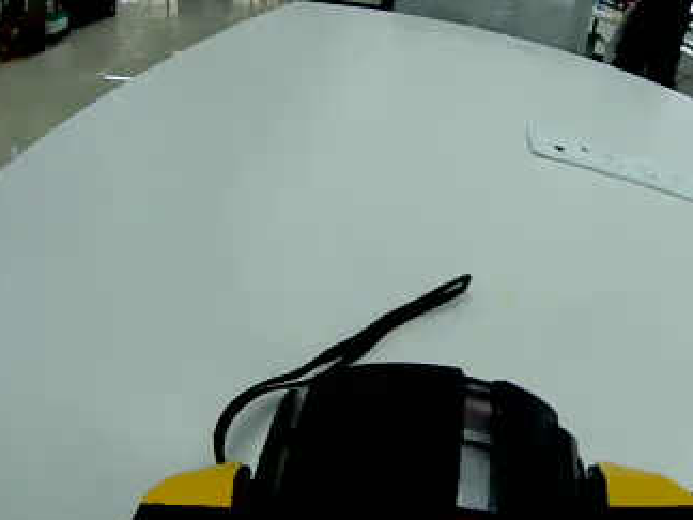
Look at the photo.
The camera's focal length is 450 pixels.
point (388, 223) depth estimate: 29.1 centimetres
the strap at pixel (381, 328) to point (407, 73) straight line: 42.0 centimetres
estimated 3D distance, point (339, 157) to point (388, 223): 9.1 centimetres
the strap at pixel (381, 328) distance from lens: 22.0 centimetres
point (625, 480) distance from point (546, 311): 16.6 centimetres
point (407, 73) distance from lens: 53.8 centimetres
point (430, 268) z distance from camera: 26.0 centimetres
range to point (546, 311): 23.9 centimetres
